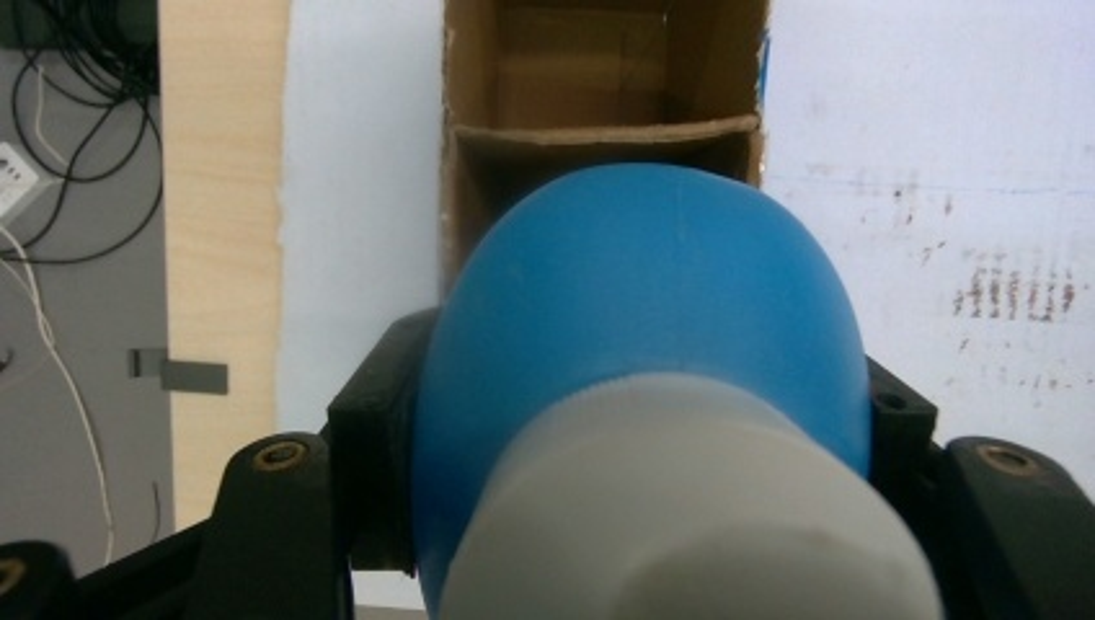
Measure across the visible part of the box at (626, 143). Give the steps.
Real span ≈ 9.8 cm
Edges: (445, 143), (760, 143)
Span in the image = 760 - 445 = 315 px
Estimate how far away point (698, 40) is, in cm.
25.1
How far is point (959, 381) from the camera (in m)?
0.35
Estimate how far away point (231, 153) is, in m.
0.35
